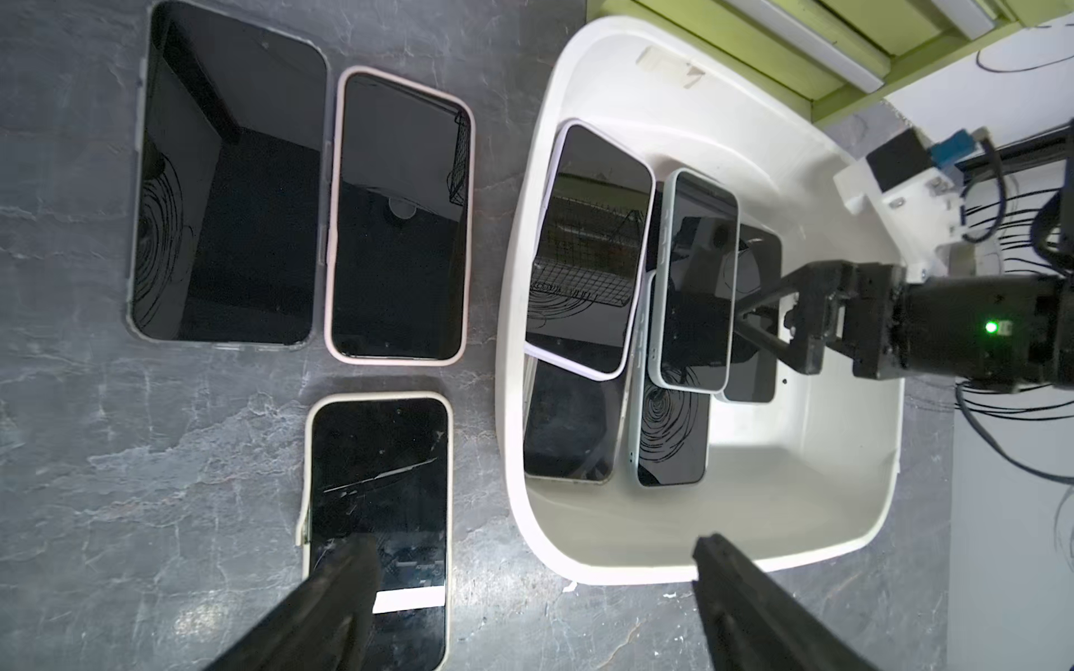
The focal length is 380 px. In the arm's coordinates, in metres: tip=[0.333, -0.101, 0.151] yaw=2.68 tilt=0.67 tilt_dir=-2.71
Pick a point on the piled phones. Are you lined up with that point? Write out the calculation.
Piled phones: at (586, 249)
Where the gripper would land if it went straight down: (429, 440)
Gap right in the image ≈ 0.090 m
Gap up in the image ≈ 0.107 m
Image right, in the arm's axes = (cos(yaw), sin(yaw)) = (cos(2.68), sin(2.68)) = (-0.895, 0.445)
Image up, in the arm's axes = (-sin(yaw), cos(yaw)) = (-0.445, -0.895)
Move = gap right * image right + gap up * image up = 0.090 * (-0.895, 0.445) + 0.107 * (-0.445, -0.895) = (-0.128, -0.056) m
New position = tip + move = (0.333, -0.101) + (-0.128, -0.056) = (0.205, -0.157) m
Length of the move = sqrt((-0.128)^2 + (-0.056)^2) = 0.140 m
Lined up (within 0.02 m)? 0.140 >= 0.02, so no
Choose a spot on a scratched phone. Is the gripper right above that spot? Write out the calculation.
Scratched phone: at (378, 453)
Where the gripper would land if it went straight down: (429, 440)
Gap right in the image ≈ -0.027 m
Gap up in the image ≈ -0.004 m
Image right, in the arm's axes = (cos(yaw), sin(yaw)) = (cos(2.68), sin(2.68)) = (-0.895, 0.445)
Image up, in the arm's axes = (-sin(yaw), cos(yaw)) = (-0.445, -0.895)
Move = gap right * image right + gap up * image up = -0.027 * (-0.895, 0.445) + (-0.004) * (-0.445, -0.895) = (0.026, -0.008) m
New position = tip + move = (0.333, -0.101) + (0.026, -0.008) = (0.359, -0.109) m
Length of the move = sqrt(0.026^2 + (-0.008)^2) = 0.027 m
Lined up (within 0.02 m)? 0.027 >= 0.02, so no
